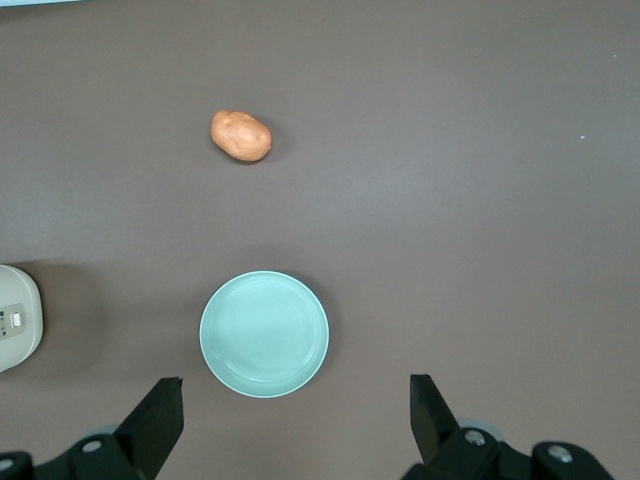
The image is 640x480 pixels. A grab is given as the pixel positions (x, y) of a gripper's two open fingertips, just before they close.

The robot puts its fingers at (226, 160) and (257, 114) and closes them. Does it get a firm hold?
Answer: Yes

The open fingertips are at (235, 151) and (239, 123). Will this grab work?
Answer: No

